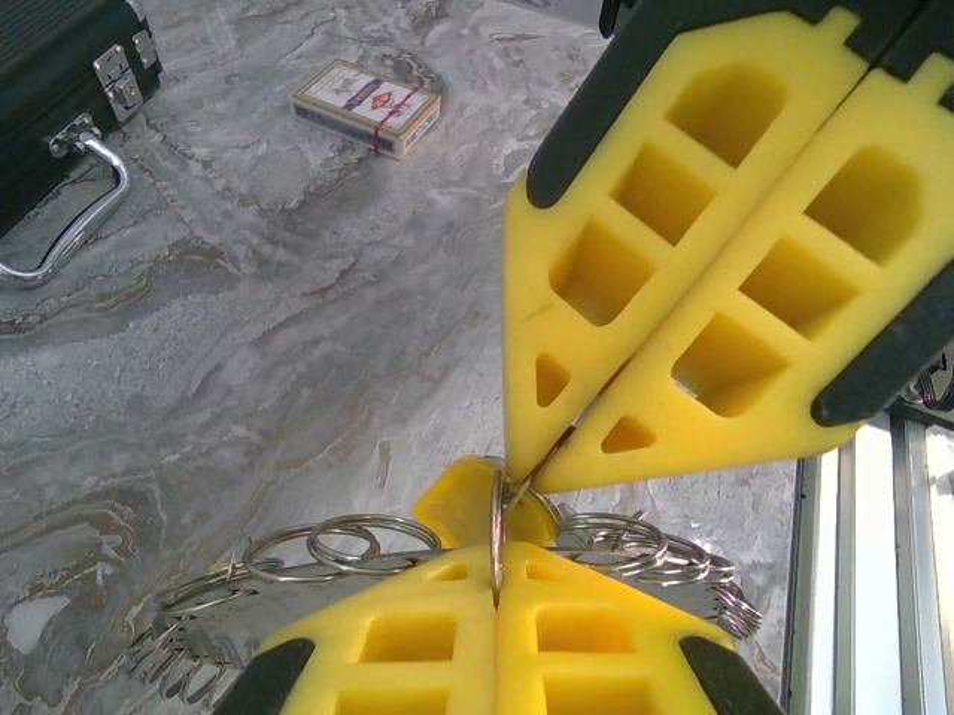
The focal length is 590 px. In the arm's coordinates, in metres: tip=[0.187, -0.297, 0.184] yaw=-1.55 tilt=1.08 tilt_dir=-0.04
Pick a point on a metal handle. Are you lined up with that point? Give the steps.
Metal handle: at (81, 137)
Spot straight below the gripper: (447, 698)
Gap right in the image ≈ -0.227 m
Gap up in the image ≈ 0.277 m
Image right, in the arm's axes = (cos(yaw), sin(yaw)) = (cos(-1.55), sin(-1.55)) = (0.021, -1.000)
Image up, in the arm's axes = (-sin(yaw), cos(yaw)) = (1.000, 0.021)
Move = gap right × image right + gap up × image up = -0.227 × (0.021, -1.000) + 0.277 × (1.000, 0.021) = (0.272, 0.233) m
Goal = tip + move = (0.187, -0.297) + (0.272, 0.233) = (0.459, -0.064) m
Length of the move = √(0.272² + 0.233²) = 0.358 m
Lined up (within 0.02 m)? 0.358 ≥ 0.02, so no
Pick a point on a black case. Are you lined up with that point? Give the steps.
Black case: at (51, 37)
Spot straight below the gripper: (447, 698)
Gap right in the image ≈ -0.240 m
Gap up in the image ≈ 0.311 m
Image right, in the arm's axes = (cos(yaw), sin(yaw)) = (cos(-1.55), sin(-1.55)) = (0.021, -1.000)
Image up, in the arm's axes = (-sin(yaw), cos(yaw)) = (1.000, 0.021)
Move = gap right × image right + gap up × image up = -0.240 × (0.021, -1.000) + 0.311 × (1.000, 0.021) = (0.306, 0.247) m
Goal = tip + move = (0.187, -0.297) + (0.306, 0.247) = (0.493, -0.050) m
Length of the move = √(0.306² + 0.247²) = 0.393 m
Lined up (within 0.02 m)? 0.393 ≥ 0.02, so no
